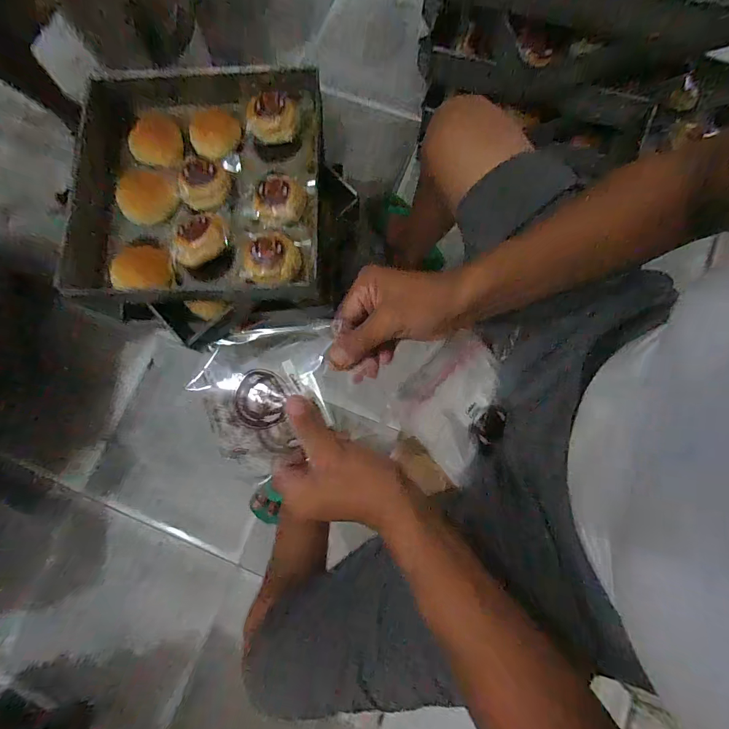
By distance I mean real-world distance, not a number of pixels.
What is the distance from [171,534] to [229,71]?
3.126 feet

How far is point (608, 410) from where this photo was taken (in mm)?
286

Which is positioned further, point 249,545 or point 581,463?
point 249,545

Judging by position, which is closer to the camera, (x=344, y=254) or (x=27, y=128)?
(x=344, y=254)

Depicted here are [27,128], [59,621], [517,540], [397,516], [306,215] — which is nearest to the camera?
[397,516]

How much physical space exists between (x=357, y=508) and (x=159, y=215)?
66.7cm

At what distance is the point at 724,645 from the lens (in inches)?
6.19

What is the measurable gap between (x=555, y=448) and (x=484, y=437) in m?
0.094

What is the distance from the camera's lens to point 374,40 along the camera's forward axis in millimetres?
1027

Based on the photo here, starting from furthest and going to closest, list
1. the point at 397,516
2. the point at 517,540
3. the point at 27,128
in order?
the point at 27,128 → the point at 517,540 → the point at 397,516

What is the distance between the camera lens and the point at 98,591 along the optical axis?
83.6 cm

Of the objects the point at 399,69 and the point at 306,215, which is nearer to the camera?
the point at 306,215

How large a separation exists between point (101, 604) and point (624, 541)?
3.411 feet

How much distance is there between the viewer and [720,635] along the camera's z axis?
0.159 meters

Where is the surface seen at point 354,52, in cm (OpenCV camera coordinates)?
(-2.8, -91.1, 109.3)

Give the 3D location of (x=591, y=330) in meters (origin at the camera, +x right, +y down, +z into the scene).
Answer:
(0.237, -0.036, 0.389)

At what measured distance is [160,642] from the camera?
32.04 inches

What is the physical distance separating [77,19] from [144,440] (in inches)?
37.07

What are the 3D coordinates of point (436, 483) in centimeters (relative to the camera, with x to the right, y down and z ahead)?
(9.4, 15.5, 48.5)

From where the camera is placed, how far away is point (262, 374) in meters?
0.358

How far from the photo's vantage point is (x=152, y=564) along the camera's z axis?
0.844 m

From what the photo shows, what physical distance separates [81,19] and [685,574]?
1.329m

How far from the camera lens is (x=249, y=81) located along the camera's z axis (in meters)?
0.686
